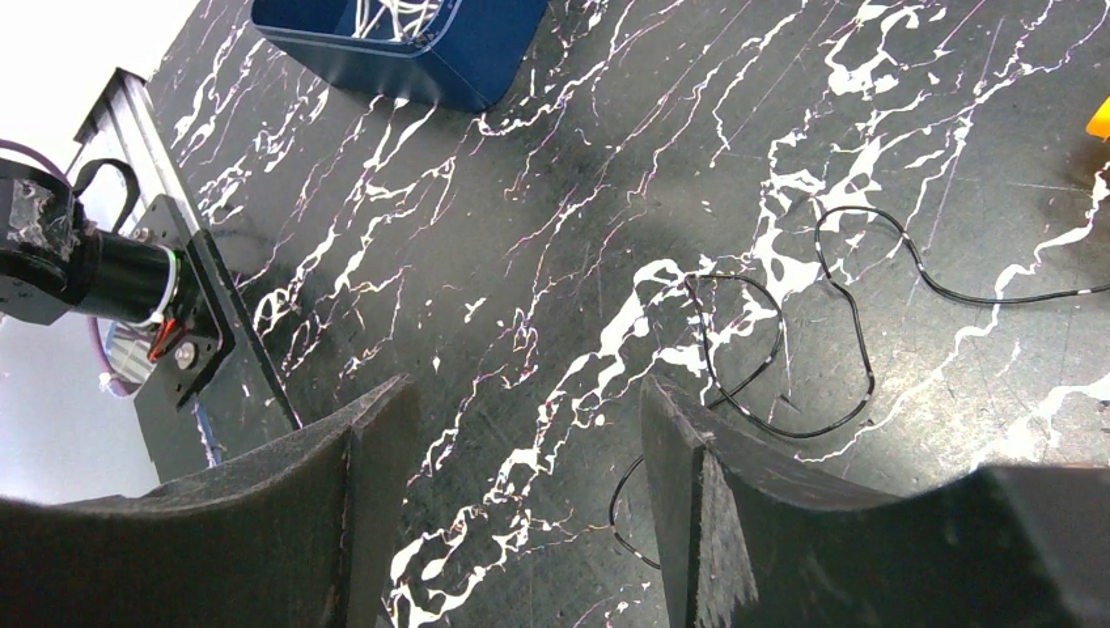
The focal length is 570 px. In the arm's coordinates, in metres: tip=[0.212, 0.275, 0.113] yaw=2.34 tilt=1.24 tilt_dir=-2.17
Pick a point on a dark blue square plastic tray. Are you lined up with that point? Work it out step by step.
Dark blue square plastic tray: pixel (449, 68)
Spot straight below the gripper: (656, 426)
Offset right in the image ≈ -0.081 m
Offset up in the image ≈ 0.182 m
Image right, in the arm's axes = (cos(yaw), sin(yaw)) = (cos(2.34), sin(2.34)) = (-0.696, 0.718)
Image up, in the arm's axes = (-sin(yaw), cos(yaw)) = (-0.718, -0.696)
Move = offset right × image right + offset up × image up = -0.081 × (-0.696, 0.718) + 0.182 × (-0.718, -0.696) = (-0.074, -0.185) m
Goal = tip + move = (0.212, 0.275) + (-0.074, -0.185) = (0.138, 0.090) m
Length of the move = √((-0.074)² + (-0.185)²) = 0.199 m
Lined up (within 0.02 m)? 0.199 ≥ 0.02, so no
